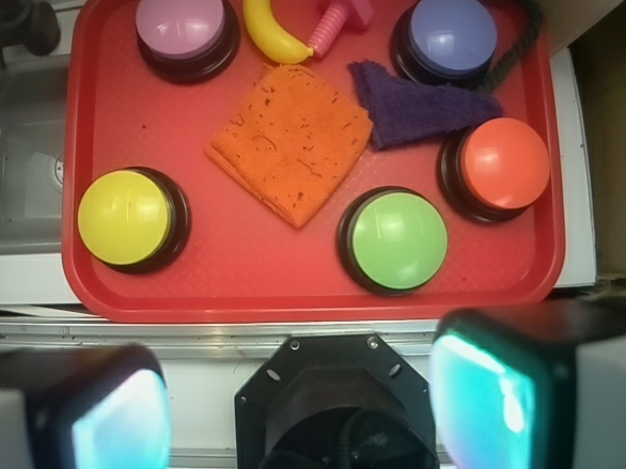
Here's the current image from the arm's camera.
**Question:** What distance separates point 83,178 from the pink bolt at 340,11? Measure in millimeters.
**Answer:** 248 mm.

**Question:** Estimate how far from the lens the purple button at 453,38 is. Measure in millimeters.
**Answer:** 266 mm.

